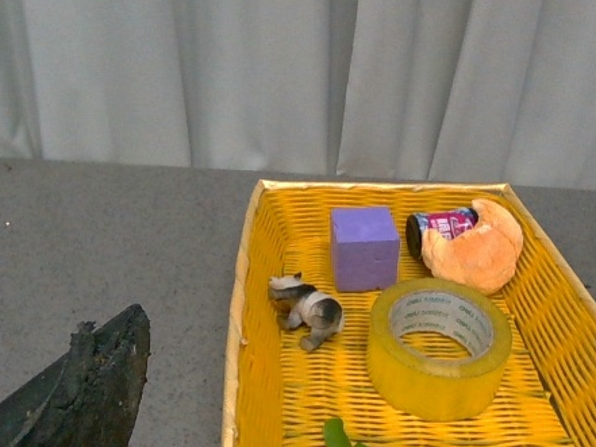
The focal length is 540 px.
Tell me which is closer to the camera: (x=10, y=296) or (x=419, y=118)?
(x=10, y=296)

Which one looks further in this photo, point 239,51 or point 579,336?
point 239,51

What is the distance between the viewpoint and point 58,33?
2.141 feet

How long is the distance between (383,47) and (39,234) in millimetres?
438

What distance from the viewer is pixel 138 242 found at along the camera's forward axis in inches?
23.36

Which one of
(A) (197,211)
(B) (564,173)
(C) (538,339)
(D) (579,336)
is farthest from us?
(B) (564,173)

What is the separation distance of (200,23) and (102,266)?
30.9 cm

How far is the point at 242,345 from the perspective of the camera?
378 millimetres

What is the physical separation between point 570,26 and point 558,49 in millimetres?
28

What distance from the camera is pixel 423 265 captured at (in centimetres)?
55.5

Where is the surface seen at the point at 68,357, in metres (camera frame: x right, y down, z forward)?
(-0.035, 0.020, 0.082)

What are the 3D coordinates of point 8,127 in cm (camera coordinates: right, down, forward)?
(-38.3, -12.7, 72.6)

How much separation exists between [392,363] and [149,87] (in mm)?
468

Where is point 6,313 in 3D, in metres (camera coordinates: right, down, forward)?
(-0.265, 0.082, 0.497)

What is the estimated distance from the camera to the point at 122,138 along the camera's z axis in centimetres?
72.0

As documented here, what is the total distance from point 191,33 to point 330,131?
20.9 cm

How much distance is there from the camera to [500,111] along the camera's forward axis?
0.662 meters

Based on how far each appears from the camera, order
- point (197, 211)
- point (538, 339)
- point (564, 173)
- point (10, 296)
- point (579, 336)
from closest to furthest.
1. point (579, 336)
2. point (538, 339)
3. point (10, 296)
4. point (197, 211)
5. point (564, 173)

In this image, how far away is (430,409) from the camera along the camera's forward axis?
391 millimetres

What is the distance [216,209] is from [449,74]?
326mm

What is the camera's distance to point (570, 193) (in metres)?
0.713

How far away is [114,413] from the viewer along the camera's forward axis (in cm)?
8.6

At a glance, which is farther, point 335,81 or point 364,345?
point 335,81
